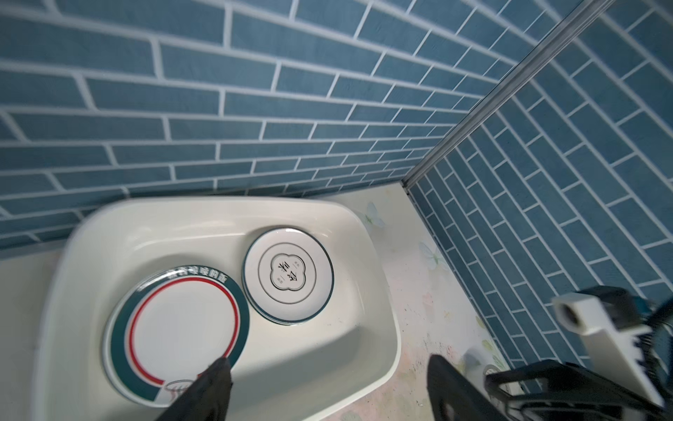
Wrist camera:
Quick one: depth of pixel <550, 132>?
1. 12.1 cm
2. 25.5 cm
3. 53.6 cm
3. 53.6 cm
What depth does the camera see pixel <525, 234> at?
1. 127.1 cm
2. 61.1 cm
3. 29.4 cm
2. 61.1 cm
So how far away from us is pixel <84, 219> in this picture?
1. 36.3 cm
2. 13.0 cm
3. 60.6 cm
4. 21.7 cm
1. 36.3 cm
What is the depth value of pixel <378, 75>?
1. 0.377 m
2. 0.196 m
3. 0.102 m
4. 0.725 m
1. 0.377 m
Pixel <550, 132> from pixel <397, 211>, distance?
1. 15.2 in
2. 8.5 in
1. 15.2 in
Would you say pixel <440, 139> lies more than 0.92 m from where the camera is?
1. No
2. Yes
1. No
